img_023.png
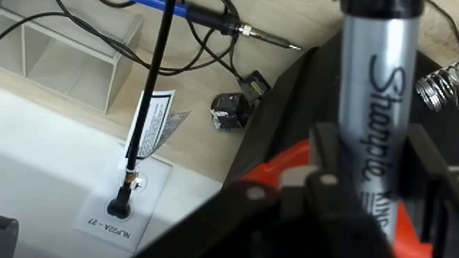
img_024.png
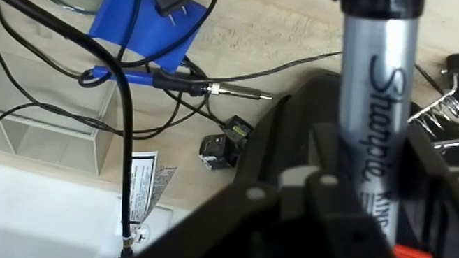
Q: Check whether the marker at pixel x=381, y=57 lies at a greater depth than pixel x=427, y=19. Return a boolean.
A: false
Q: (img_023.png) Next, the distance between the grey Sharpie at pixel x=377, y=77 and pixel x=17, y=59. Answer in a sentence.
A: As the crow flies, the grey Sharpie at pixel x=377, y=77 to pixel x=17, y=59 is 53.3 centimetres.
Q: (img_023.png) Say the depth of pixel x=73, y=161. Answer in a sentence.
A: Relative to the camera, pixel x=73, y=161 sits at a depth of 62.9 centimetres.
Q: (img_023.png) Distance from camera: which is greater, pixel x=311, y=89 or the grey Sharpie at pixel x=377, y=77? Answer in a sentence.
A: Of pixel x=311, y=89 and the grey Sharpie at pixel x=377, y=77, the camera is farther from pixel x=311, y=89.
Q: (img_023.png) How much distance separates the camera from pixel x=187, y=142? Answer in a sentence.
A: The camera is separated from pixel x=187, y=142 by 67.1 centimetres.
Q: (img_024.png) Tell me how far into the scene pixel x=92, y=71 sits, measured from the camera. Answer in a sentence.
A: The z-distance from the camera to pixel x=92, y=71 is 52.2 centimetres.
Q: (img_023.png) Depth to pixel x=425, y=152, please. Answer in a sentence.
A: Measured from the camera, pixel x=425, y=152 is 14.2 centimetres away.
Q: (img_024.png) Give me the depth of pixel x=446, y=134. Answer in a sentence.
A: Along the camera's viewing axis, pixel x=446, y=134 is 41.2 centimetres out.
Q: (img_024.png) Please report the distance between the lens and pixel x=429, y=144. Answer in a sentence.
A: From where the picture was taken, pixel x=429, y=144 is about 14.7 centimetres away.
